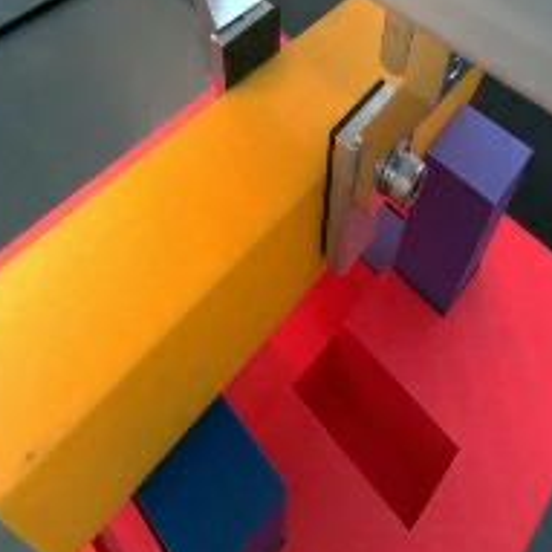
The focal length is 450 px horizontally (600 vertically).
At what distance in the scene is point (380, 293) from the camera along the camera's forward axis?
210mm

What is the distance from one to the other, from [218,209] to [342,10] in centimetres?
8.1

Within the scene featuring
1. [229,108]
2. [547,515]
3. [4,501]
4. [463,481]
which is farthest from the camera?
[547,515]

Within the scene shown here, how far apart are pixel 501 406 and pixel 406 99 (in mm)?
125

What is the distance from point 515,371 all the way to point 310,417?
0.091 m

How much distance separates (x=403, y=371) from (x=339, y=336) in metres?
0.032

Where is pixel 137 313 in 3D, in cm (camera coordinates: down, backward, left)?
(0.6, -9.3, 2.9)

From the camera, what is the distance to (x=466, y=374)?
0.629 ft

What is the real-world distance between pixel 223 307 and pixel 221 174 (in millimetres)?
26

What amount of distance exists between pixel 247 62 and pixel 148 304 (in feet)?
0.220

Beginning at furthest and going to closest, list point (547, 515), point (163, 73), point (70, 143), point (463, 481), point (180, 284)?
point (163, 73), point (70, 143), point (547, 515), point (463, 481), point (180, 284)

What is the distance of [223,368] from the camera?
0.394 ft

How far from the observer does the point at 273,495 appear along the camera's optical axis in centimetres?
11.5

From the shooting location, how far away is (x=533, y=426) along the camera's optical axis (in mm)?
182

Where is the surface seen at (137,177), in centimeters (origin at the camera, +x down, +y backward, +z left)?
(-1.8, -11.2, 3.4)

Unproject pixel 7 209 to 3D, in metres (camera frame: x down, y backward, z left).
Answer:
(-0.033, -0.296, 0.178)

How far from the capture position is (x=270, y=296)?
4.84 inches

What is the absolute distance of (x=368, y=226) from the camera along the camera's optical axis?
132 millimetres

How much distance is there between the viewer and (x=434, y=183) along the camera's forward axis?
0.577ft

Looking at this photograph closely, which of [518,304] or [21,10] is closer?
[518,304]

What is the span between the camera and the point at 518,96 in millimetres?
268

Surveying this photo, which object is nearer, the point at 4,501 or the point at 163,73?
the point at 4,501

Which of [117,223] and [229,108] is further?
[229,108]
